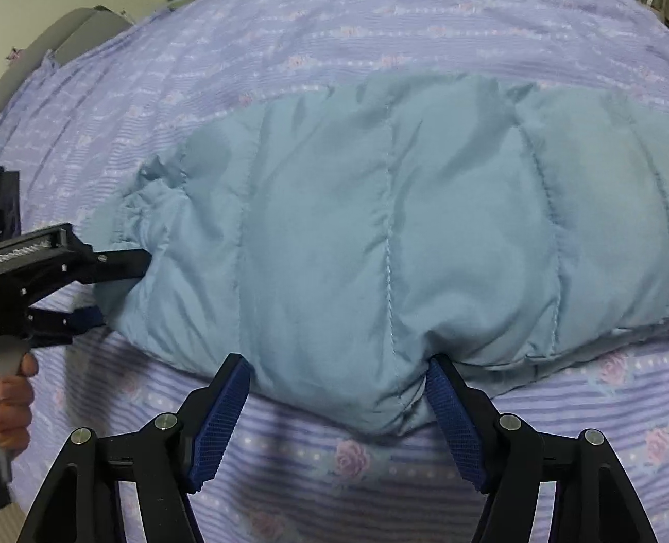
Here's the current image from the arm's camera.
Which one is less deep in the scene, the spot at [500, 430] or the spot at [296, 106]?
the spot at [500, 430]
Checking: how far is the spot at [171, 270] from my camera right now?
16.0cm
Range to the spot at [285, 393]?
12.6cm
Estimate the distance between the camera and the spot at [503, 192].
10.9cm
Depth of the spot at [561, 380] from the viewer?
11.5cm
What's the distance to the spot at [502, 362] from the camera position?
10.5cm
